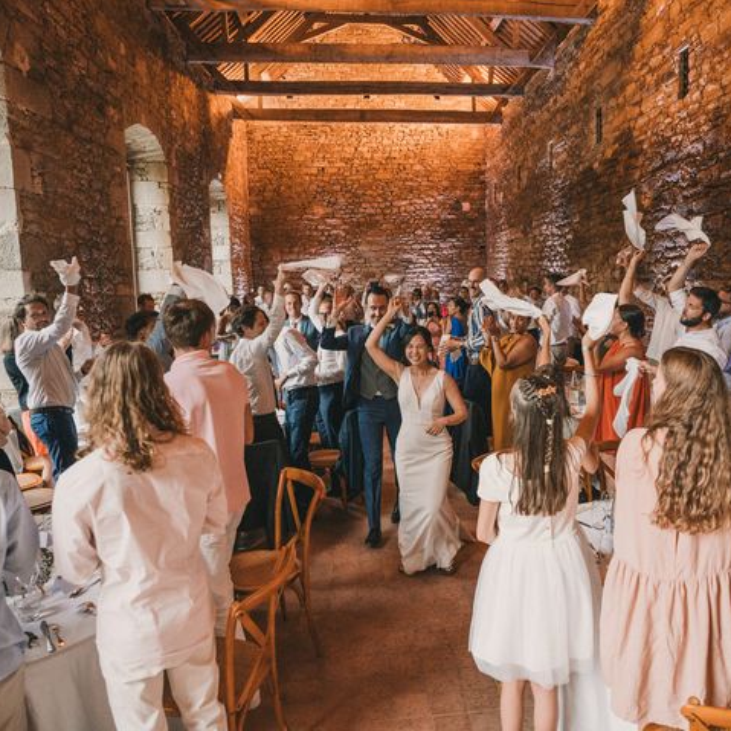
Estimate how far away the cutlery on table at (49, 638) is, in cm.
174.7
